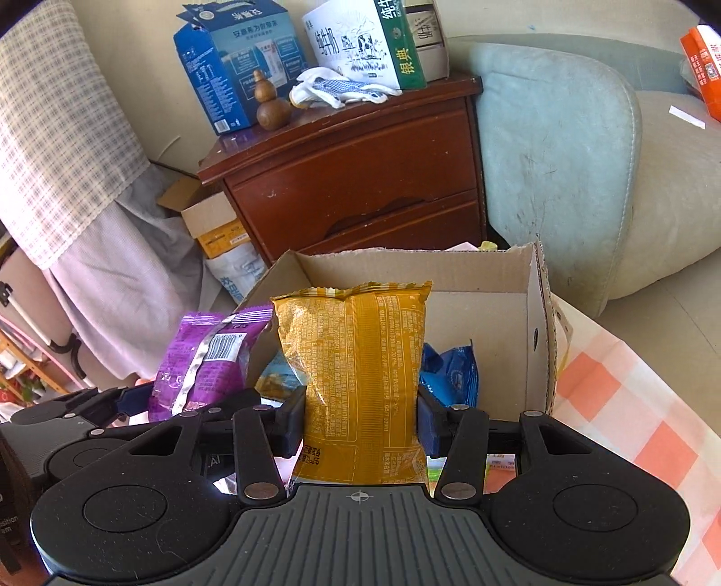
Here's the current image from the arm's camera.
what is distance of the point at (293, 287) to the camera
The depth is 405 millimeters.

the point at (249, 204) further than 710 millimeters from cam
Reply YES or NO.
NO

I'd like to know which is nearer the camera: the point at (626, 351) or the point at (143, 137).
The point at (626, 351) is nearer the lens.

